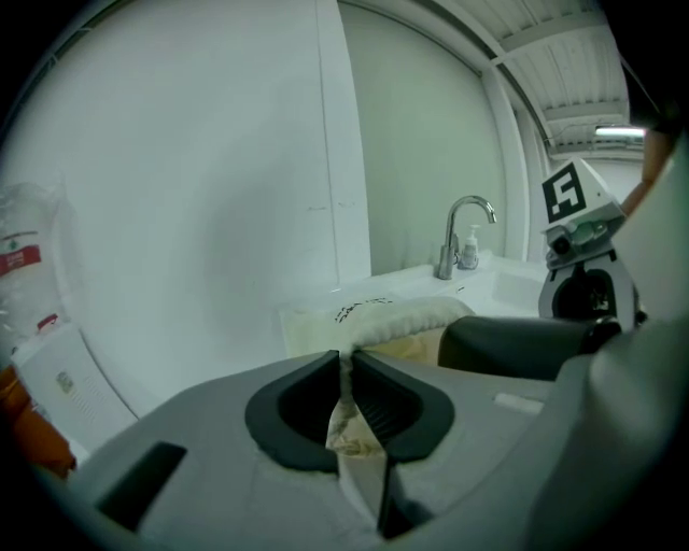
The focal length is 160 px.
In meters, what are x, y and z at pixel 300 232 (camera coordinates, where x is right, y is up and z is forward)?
(-0.101, 0.091, 0.352)

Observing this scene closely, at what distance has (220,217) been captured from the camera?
0.285 meters

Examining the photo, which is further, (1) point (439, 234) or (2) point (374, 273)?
(1) point (439, 234)

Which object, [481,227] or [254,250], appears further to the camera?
[481,227]

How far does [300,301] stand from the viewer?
379 mm

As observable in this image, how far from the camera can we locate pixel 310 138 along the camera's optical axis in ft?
1.007

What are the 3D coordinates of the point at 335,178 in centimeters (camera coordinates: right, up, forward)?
(-2.5, 22.3, 34.8)

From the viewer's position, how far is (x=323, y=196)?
0.350 m

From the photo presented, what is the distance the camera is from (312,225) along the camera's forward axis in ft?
1.173

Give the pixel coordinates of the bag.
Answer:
(393, 315)

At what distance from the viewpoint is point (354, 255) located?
16.05 inches

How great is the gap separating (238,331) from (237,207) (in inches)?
11.61

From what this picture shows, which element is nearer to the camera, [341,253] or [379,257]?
[341,253]

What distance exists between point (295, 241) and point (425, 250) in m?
0.591

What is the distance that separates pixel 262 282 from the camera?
347 millimetres

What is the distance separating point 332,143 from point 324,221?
0.631ft

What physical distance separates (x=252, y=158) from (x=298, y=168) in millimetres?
105

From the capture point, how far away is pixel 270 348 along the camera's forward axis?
388 mm
